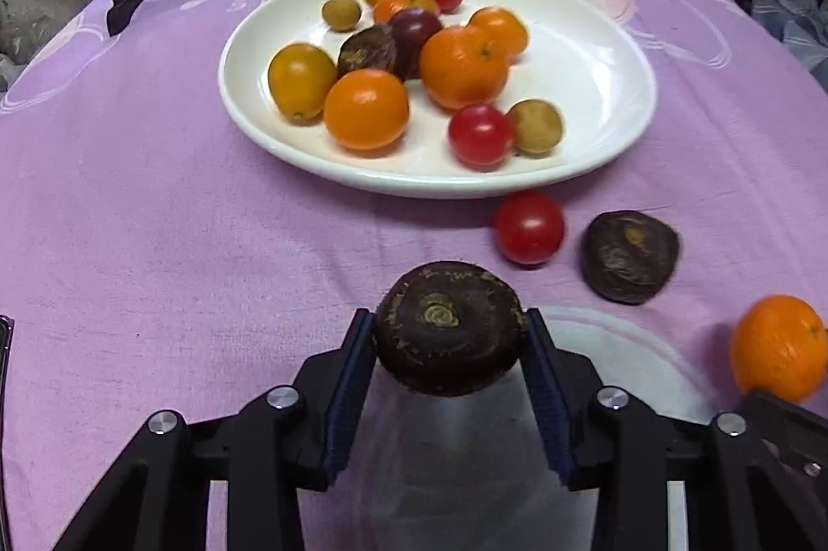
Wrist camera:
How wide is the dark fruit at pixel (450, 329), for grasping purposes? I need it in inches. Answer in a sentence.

The width across the dark fruit at pixel (450, 329) works out to 1.6 inches.

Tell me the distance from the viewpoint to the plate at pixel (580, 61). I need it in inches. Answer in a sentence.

From where the picture was taken, the plate at pixel (580, 61) is about 10.0 inches away.

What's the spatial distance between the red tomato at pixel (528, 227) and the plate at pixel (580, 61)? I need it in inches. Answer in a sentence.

The estimated distance from the plate at pixel (580, 61) to the red tomato at pixel (528, 227) is 6.3 inches.

